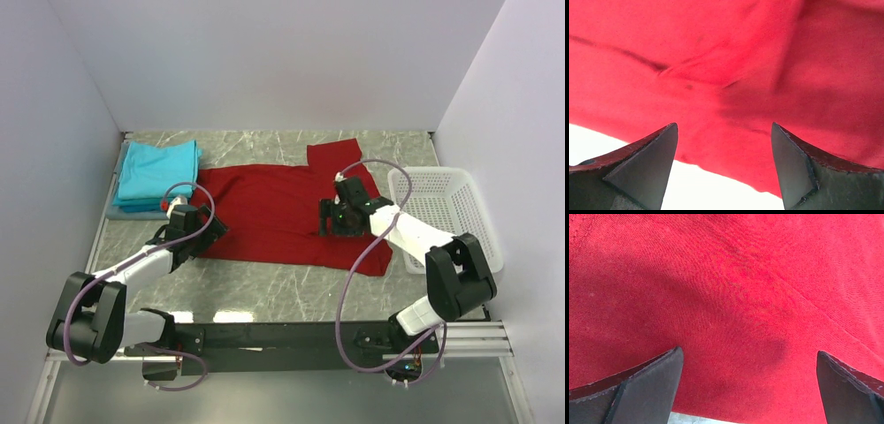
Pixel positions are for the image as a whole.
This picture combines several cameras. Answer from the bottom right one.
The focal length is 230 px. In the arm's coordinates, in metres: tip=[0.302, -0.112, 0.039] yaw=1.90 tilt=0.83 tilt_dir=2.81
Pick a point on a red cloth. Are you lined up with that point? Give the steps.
Red cloth: at (765, 284)
Spot straight below the gripper: (729, 343)
Gap right in the picture ≈ 0.029 m
Gap up in the picture ≈ 0.042 m
Picture right, in the arm's axes = (cos(yaw), sin(yaw)) = (cos(1.90), sin(1.90)) = (-0.323, 0.946)
Picture up, in the arm's axes = (-sin(yaw), cos(yaw)) = (-0.946, -0.323)
Move = gap right × picture right + gap up × picture up = 0.029 × (-0.323, 0.946) + 0.042 × (-0.946, -0.323) = (-0.049, 0.014) m
New position = tip + move = (0.302, -0.112) + (-0.049, 0.014) = (0.253, -0.098) m
Length of the move = √((-0.049)² + 0.014²) = 0.051 m
Lined up (within 0.02 m)? 0.051 ≥ 0.02, so no
